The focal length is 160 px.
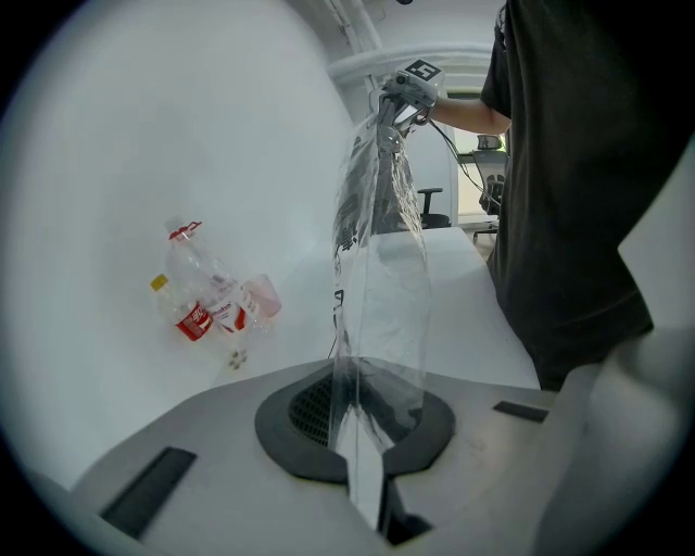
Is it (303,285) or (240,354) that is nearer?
(240,354)

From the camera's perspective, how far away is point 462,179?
1.732 metres

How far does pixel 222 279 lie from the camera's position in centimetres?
29.4

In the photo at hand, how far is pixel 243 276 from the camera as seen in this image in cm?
37.5

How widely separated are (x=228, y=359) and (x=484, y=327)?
0.539 metres

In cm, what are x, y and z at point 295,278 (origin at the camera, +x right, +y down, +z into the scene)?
(-17.1, 0.7, 52.7)

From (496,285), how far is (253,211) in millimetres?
610

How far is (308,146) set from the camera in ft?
2.214

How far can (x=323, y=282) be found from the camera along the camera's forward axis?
0.470 m

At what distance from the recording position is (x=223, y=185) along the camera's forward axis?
1.020 ft

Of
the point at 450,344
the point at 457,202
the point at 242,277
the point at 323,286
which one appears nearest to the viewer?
the point at 450,344

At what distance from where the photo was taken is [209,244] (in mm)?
287

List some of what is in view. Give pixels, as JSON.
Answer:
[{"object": "clear plastic bag", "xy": [382, 294]}]

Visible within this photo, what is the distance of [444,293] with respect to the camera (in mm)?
319

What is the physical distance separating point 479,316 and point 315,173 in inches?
33.93

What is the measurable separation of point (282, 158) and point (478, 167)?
81.79 inches

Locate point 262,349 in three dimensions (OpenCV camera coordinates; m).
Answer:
(-0.194, 0.165, 0.330)

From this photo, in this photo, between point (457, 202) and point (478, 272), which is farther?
point (457, 202)
